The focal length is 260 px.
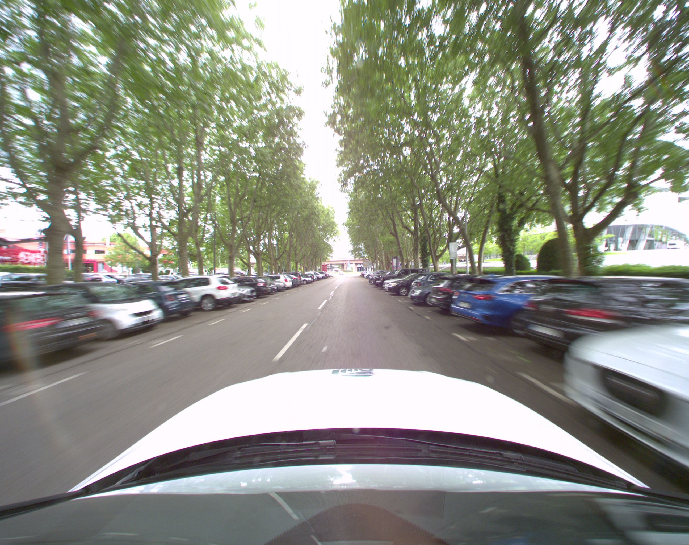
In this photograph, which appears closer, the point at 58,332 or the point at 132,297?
the point at 58,332

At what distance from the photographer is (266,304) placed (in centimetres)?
1339

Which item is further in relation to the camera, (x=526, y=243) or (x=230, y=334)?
(x=526, y=243)

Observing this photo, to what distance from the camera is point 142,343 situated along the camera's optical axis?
631 centimetres

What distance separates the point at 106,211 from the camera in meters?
21.1

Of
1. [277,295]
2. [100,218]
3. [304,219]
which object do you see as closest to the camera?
[277,295]

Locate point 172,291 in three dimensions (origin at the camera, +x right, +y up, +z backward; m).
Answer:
(-6.63, -0.75, -9.69)

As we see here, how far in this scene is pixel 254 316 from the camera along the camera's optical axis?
9704mm

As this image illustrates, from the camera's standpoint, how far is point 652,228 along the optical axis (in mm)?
78406

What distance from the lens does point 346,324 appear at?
7.60 metres

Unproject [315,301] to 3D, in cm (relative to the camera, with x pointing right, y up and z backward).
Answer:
(-179, -160, -1377)

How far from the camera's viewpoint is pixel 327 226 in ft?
200

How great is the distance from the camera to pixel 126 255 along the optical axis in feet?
155

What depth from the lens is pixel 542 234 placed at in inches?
2433

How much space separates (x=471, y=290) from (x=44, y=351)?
8944 millimetres

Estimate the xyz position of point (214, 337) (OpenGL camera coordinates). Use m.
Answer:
(-3.43, -1.66, -6.56)

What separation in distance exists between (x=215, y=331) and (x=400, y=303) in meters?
8.22

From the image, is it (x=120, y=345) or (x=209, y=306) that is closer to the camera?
(x=120, y=345)

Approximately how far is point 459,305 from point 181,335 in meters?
7.85

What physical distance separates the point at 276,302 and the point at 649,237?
11646 centimetres

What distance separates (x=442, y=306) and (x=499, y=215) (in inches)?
781

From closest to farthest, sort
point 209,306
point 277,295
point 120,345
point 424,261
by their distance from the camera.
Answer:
point 120,345
point 209,306
point 277,295
point 424,261

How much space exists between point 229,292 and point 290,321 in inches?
210
